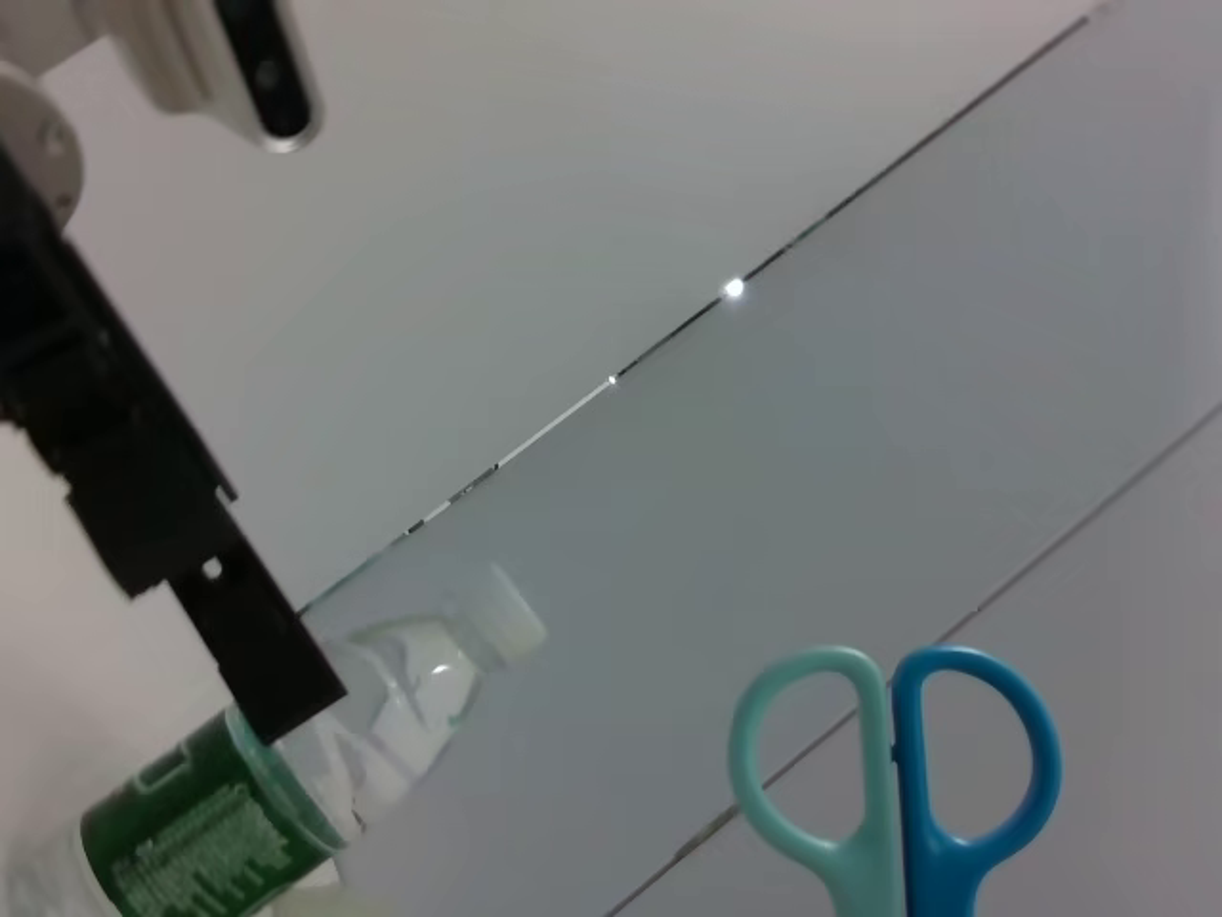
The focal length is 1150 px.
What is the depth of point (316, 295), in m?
0.800
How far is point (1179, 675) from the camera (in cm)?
54.4
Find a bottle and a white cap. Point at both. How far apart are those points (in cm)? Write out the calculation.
Bottle: pixel (231, 816), depth ≈ 34.8 cm
White cap: pixel (499, 612), depth ≈ 37.6 cm
Gap across the image ≈ 9.5 cm
Depth gap = 37.6 - 34.8 = 2.8 cm
Straight-line distance = sqrt(gap across the image^2 + depth gap^2) = sqrt(9.5^2 + 2.8^2) = 9.9 cm
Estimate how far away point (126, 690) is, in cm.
57.4
